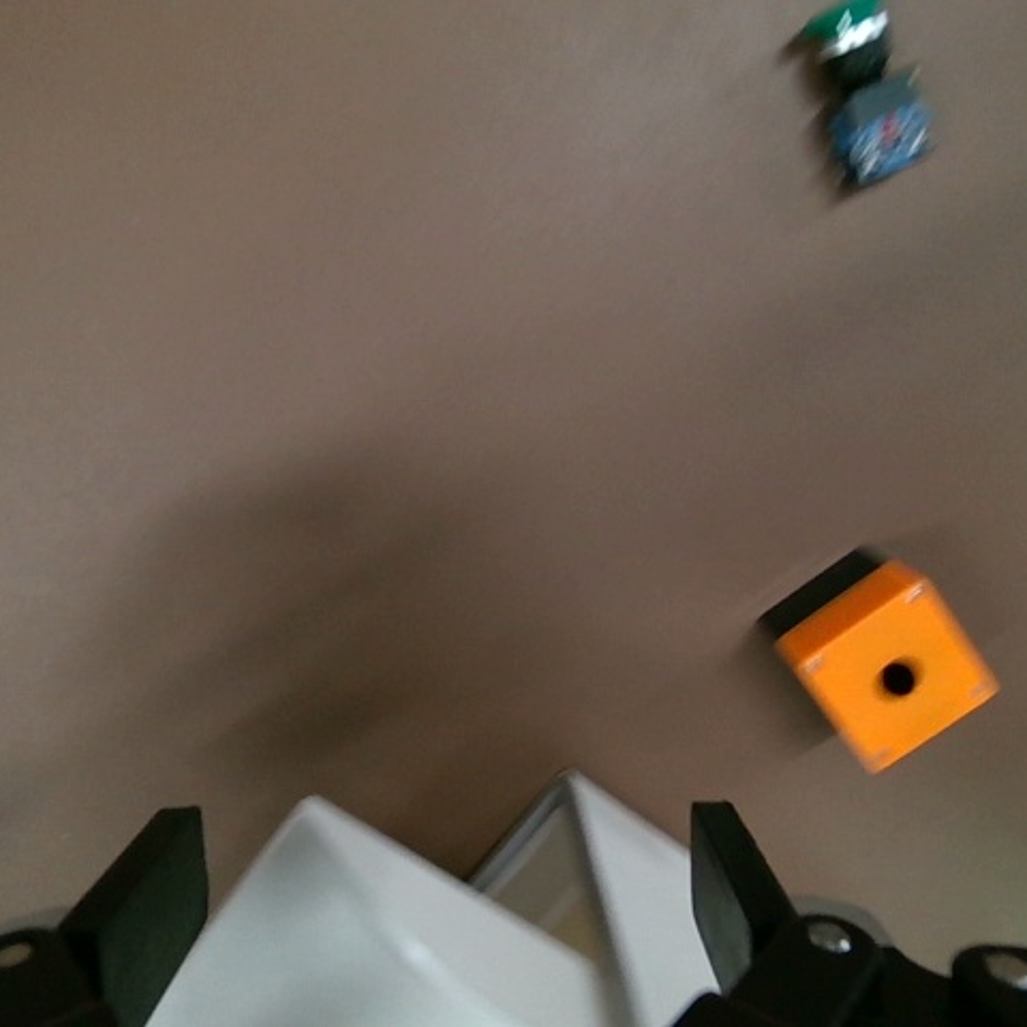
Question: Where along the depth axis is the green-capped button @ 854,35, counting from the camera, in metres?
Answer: approx. 0.370 metres

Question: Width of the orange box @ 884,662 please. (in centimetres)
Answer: approx. 7.9 centimetres

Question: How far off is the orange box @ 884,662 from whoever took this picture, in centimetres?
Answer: approx. 40.8 centimetres

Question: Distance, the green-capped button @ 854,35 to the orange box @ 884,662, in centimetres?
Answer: approx. 29.4 centimetres

